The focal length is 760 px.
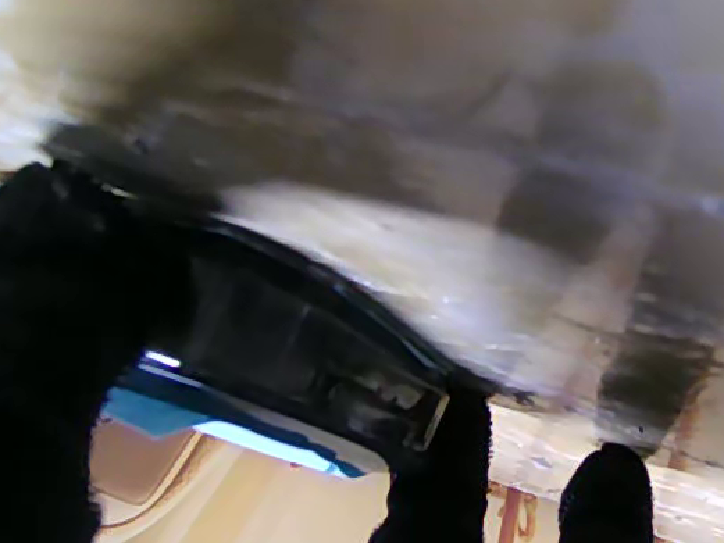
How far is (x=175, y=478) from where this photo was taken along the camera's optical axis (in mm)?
622

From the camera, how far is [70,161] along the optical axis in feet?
0.355

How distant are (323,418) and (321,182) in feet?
0.124

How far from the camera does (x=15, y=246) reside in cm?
8.4

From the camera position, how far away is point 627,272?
0.217 ft

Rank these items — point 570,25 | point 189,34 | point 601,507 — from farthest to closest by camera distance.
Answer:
point 601,507 > point 189,34 > point 570,25

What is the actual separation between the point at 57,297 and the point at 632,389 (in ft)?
0.242

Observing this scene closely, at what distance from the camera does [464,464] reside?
133 millimetres

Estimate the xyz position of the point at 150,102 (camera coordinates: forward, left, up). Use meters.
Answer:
(0.076, 0.018, 0.015)

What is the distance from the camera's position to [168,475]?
2.048ft

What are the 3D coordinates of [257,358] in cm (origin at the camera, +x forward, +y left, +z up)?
(9.8, 1.2, -1.1)

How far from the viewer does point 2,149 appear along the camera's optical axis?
118mm

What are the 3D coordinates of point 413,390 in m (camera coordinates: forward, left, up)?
(0.116, -0.008, -0.018)

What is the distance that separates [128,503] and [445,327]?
0.563 m

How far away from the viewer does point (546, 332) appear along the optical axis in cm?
9.4

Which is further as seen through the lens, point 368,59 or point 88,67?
point 88,67

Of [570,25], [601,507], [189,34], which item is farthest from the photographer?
[601,507]

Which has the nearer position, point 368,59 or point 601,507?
point 368,59

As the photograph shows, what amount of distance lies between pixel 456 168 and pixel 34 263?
0.144ft

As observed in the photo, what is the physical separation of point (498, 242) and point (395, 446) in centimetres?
5.1

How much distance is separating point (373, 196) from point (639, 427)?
0.084m

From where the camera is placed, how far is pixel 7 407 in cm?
6.9
